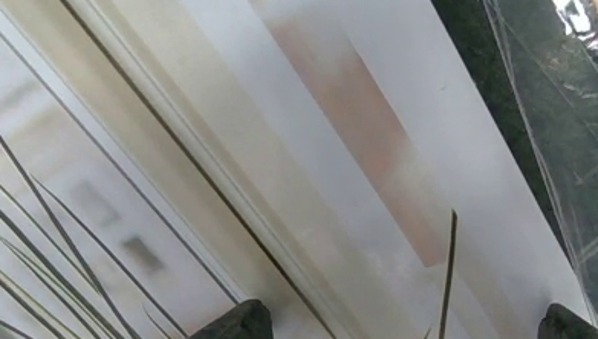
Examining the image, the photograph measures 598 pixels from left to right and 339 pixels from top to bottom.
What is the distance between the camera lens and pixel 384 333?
147 mm

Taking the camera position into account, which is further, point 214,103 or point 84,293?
point 84,293

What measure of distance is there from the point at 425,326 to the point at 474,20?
0.223ft

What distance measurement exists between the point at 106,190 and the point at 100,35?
0.101ft

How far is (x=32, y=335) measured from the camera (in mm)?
158

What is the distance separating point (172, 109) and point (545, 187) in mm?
75

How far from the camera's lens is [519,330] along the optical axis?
0.143 m

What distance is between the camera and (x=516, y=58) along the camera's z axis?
0.121 m

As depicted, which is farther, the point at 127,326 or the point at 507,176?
the point at 127,326

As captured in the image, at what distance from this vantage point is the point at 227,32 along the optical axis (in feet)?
0.405

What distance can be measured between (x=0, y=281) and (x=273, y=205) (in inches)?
2.46

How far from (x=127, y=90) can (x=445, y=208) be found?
2.54 inches

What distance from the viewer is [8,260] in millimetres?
150

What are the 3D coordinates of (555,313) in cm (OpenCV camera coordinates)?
(5.1, 2.9, 12.5)

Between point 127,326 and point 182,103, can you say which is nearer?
point 182,103

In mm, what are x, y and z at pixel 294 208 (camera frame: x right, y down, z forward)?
(0, 8, 137)

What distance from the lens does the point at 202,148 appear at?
0.438 ft

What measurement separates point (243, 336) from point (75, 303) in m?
0.047

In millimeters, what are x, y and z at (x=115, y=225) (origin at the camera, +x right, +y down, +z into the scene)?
(-37, 12, 143)

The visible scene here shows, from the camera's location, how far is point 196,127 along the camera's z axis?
0.132 m

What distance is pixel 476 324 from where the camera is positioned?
144 mm
